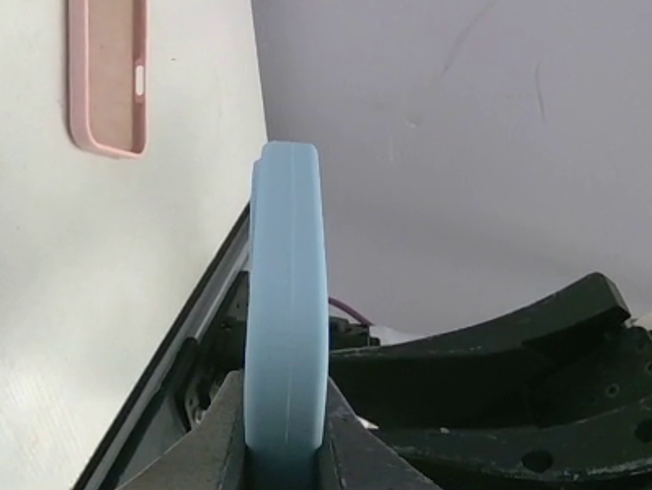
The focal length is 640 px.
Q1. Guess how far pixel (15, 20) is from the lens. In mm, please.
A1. 315mm

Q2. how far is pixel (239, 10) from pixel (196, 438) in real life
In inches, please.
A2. 24.2in

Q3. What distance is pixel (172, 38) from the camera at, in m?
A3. 0.498m

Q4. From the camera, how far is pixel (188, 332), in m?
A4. 0.537m

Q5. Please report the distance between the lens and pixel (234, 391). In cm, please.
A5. 12.4cm

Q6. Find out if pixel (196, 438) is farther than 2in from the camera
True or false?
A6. true

